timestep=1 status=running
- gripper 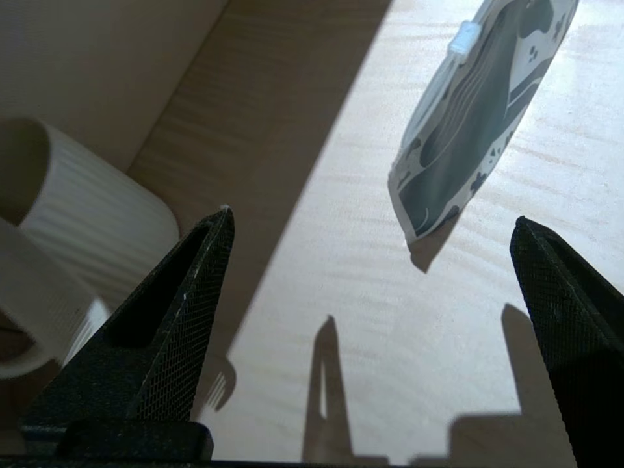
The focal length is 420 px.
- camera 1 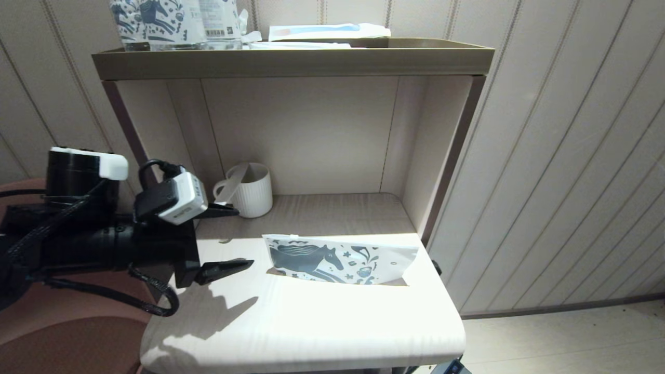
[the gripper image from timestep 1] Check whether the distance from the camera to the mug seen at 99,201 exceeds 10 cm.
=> yep
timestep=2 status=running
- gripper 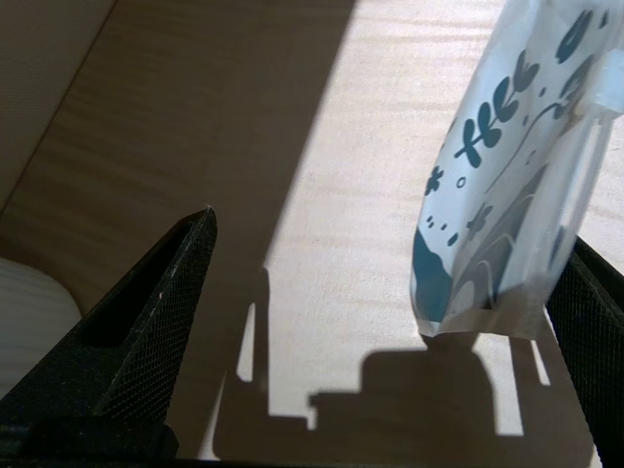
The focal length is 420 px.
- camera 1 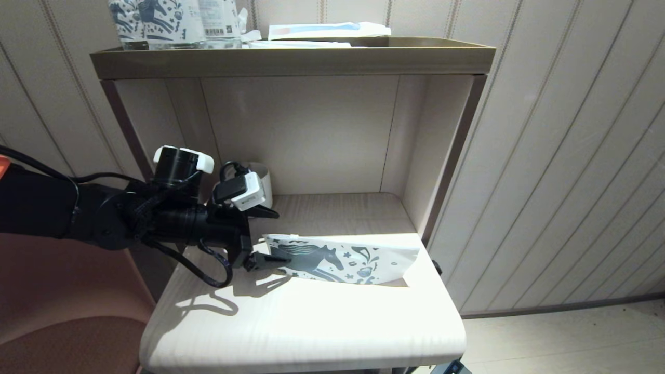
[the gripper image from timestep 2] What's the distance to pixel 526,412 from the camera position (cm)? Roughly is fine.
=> around 14 cm
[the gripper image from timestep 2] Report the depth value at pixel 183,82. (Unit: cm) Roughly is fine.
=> around 23 cm
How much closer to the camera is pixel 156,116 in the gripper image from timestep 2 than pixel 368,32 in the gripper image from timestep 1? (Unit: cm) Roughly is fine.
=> 6 cm
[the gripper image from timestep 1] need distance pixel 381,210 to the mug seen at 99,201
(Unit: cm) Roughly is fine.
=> around 15 cm
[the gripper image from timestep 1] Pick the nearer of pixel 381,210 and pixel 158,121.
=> pixel 381,210
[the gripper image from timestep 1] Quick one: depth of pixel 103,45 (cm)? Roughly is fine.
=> around 29 cm
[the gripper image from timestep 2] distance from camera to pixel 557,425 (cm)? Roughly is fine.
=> around 14 cm
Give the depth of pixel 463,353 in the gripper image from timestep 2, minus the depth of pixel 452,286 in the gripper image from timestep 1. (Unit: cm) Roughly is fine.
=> -5 cm
